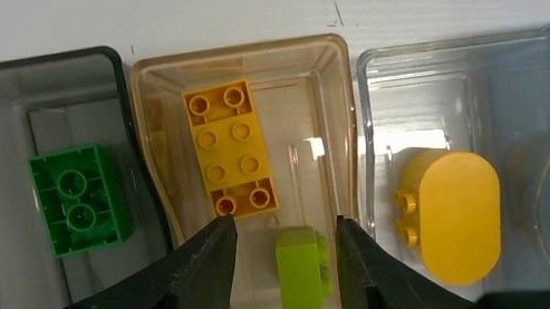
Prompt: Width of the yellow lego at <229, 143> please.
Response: Around 3.1 centimeters

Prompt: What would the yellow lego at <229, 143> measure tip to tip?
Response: Around 6.2 centimeters

